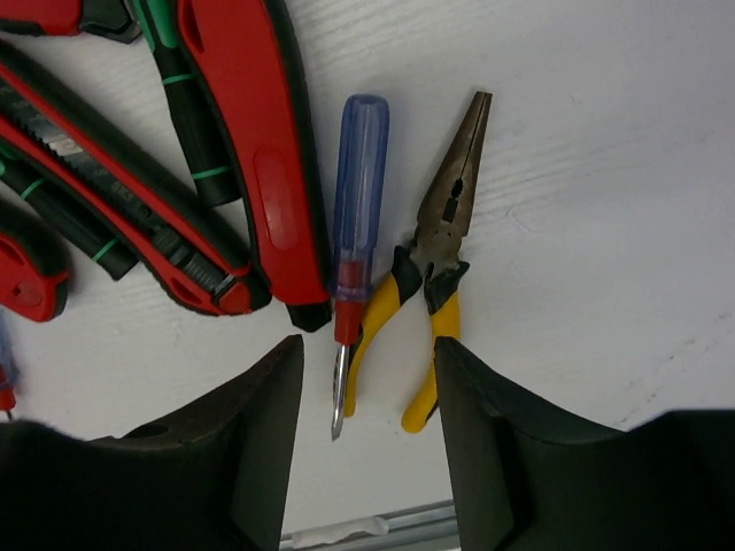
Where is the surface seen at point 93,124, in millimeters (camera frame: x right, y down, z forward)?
(-106, -59, 170)

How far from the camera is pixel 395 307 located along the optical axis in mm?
202

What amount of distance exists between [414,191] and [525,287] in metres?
0.071

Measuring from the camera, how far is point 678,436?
36 mm

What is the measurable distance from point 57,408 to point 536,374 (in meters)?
0.260

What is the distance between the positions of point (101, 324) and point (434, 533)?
0.231 metres

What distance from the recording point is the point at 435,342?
0.212 metres

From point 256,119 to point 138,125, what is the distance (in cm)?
5.6

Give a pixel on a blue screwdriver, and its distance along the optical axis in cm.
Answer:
[360, 195], 17.7 cm

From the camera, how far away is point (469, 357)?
4.90 inches

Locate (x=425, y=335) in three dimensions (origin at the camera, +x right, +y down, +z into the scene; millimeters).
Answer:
(26, 28, 223)

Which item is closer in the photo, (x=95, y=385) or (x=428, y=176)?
(x=428, y=176)

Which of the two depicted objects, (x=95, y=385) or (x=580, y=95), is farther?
(x=95, y=385)

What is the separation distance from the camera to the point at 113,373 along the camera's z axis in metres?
0.236

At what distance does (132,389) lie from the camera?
0.240 m

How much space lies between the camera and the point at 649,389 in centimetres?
23.8

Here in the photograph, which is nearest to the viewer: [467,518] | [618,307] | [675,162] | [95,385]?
[467,518]

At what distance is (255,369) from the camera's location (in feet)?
0.378
